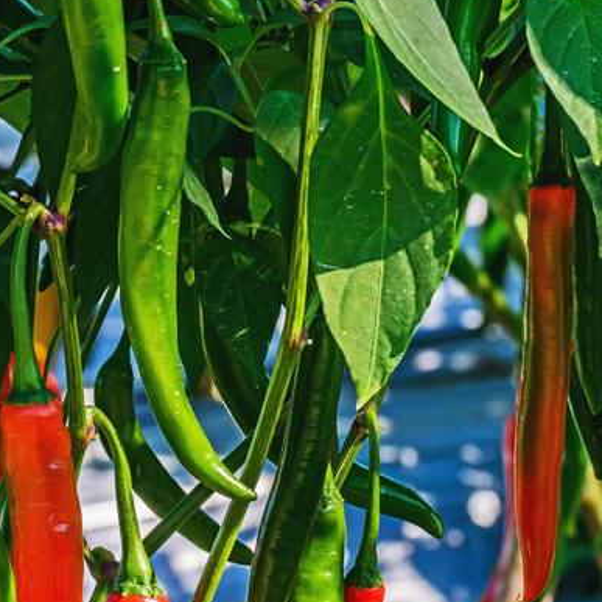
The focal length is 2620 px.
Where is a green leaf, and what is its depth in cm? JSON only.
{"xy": [378, 226], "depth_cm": 64.5}
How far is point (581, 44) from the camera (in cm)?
63.4
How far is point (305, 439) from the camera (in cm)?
70.9
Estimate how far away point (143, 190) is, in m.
0.648
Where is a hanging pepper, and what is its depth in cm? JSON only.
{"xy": [38, 587], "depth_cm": 67.3}
